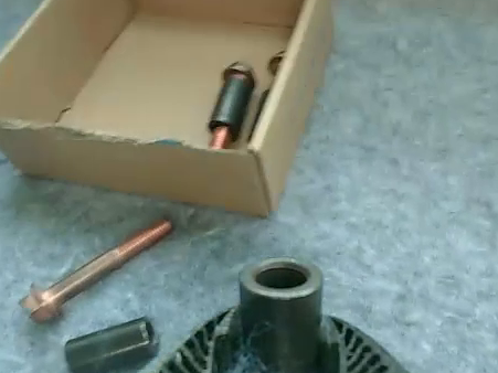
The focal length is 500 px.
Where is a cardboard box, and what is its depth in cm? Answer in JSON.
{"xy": [98, 96], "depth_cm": 30.6}
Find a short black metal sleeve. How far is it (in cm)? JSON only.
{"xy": [125, 344], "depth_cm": 20.4}
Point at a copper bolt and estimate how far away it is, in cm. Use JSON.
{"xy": [44, 302], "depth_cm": 21.6}
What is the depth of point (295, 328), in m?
0.10
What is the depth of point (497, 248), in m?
0.23
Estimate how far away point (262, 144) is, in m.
0.21
